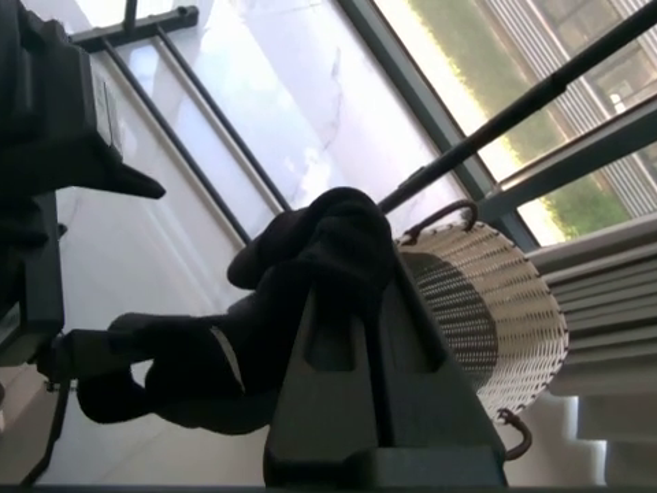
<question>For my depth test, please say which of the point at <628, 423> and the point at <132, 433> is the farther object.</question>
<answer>The point at <628, 423></answer>
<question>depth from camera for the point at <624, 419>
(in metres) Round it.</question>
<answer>~1.3 m</answer>
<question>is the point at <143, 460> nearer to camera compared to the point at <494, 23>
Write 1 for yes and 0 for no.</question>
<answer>1</answer>
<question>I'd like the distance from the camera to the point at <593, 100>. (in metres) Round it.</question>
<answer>~1.2 m</answer>
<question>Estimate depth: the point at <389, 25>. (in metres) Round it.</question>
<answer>~1.5 m</answer>
